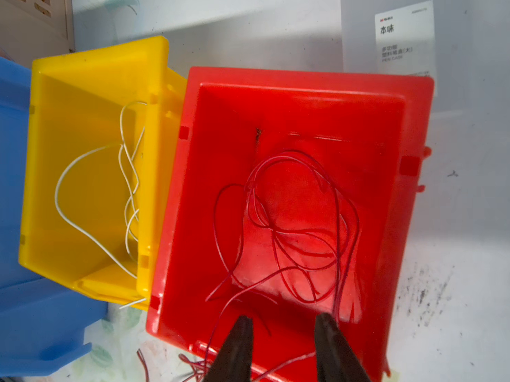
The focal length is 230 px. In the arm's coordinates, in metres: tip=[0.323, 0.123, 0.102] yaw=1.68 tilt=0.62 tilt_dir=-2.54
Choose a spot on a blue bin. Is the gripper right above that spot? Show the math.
Blue bin: pixel (15, 320)
Spot straight below the gripper: (315, 270)
Offset right in the picture ≈ -0.209 m
Offset up in the picture ≈ -0.034 m
Picture right, in the arm's axes = (cos(yaw), sin(yaw)) = (cos(1.68), sin(1.68)) = (-0.109, 0.994)
Picture up, in the arm's axes = (-sin(yaw), cos(yaw)) = (-0.994, -0.109)
Move = offset right × picture right + offset up × picture up = -0.209 × (-0.109, 0.994) + (-0.034) × (-0.994, -0.109) = (0.057, -0.204) m
Target = tip + move = (0.323, 0.123) + (0.057, -0.204) = (0.380, -0.081) m
Distance to move = √(0.057² + (-0.204)²) = 0.212 m
Lined up (within 0.02 m)? 0.212 ≥ 0.02, so no
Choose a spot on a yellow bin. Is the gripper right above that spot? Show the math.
Yellow bin: pixel (84, 86)
Spot straight below the gripper: (315, 270)
Offset right in the picture ≈ -0.174 m
Offset up in the picture ≈ 0.133 m
Picture right, in the arm's axes = (cos(yaw), sin(yaw)) = (cos(1.68), sin(1.68)) = (-0.109, 0.994)
Picture up, in the arm's axes = (-sin(yaw), cos(yaw)) = (-0.994, -0.109)
Move = offset right × picture right + offset up × picture up = -0.174 × (-0.109, 0.994) + 0.133 × (-0.994, -0.109) = (-0.113, -0.187) m
Target = tip + move = (0.323, 0.123) + (-0.113, -0.187) = (0.210, -0.064) m
Distance to move = √((-0.113)² + (-0.187)²) = 0.218 m
Lined up (within 0.02 m)? 0.218 ≥ 0.02, so no
